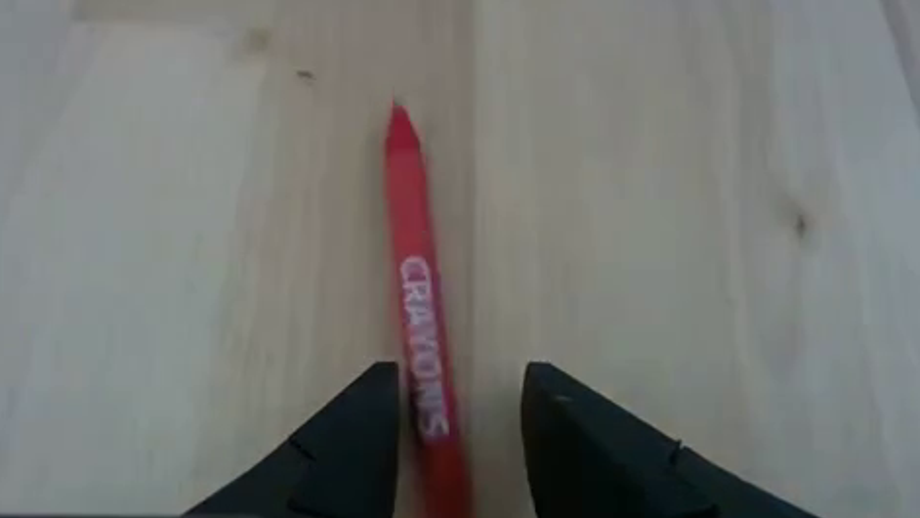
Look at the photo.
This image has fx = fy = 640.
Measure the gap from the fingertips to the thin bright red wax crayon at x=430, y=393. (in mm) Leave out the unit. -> 5
